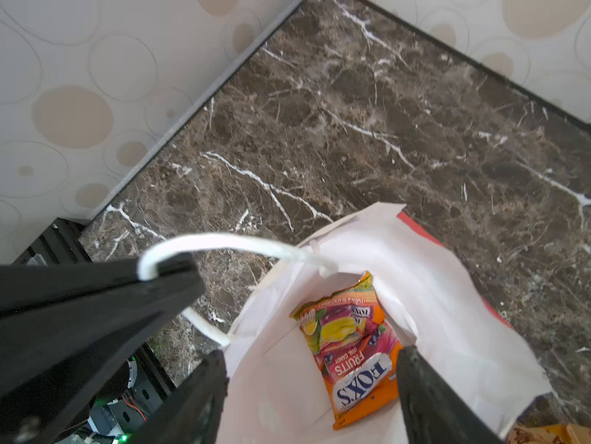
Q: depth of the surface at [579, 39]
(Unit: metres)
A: 0.320 m.
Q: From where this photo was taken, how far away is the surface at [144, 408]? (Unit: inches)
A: 15.5 in.
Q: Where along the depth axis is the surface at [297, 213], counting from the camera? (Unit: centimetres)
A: 42.1 cm.
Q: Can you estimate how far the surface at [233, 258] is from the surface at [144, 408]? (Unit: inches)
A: 9.5 in.
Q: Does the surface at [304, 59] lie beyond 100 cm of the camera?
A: No.
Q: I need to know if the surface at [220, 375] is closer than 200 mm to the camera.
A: Yes.
